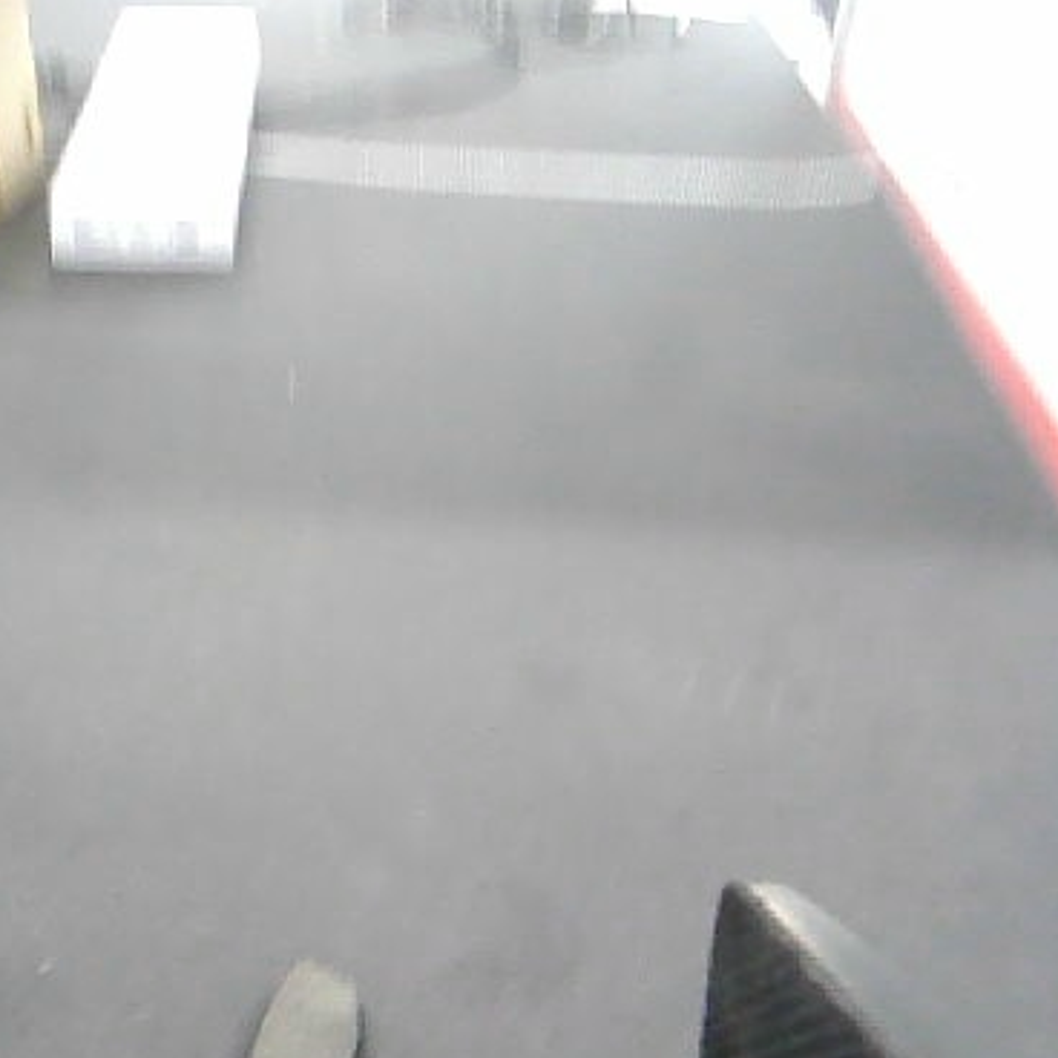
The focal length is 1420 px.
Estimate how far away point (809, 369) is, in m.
0.955
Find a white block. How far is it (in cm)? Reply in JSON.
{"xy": [145, 194], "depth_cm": 107.8}
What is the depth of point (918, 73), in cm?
139.4
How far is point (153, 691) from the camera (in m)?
0.644
